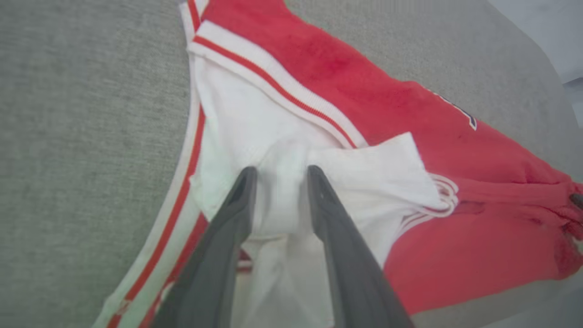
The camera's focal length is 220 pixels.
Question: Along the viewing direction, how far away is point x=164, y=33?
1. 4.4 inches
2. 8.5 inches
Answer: 1

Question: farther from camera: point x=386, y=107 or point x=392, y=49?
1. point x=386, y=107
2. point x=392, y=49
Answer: 2

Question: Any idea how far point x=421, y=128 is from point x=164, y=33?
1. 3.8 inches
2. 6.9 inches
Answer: 2

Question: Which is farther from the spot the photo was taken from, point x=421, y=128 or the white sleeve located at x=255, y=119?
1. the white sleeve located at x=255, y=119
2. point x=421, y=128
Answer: 2

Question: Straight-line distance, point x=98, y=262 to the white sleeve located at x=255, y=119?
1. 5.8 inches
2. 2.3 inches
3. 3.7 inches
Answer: 3

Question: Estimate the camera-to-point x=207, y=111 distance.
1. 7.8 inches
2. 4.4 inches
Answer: 2

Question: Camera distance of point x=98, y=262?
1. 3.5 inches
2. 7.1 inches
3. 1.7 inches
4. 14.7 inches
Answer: 1

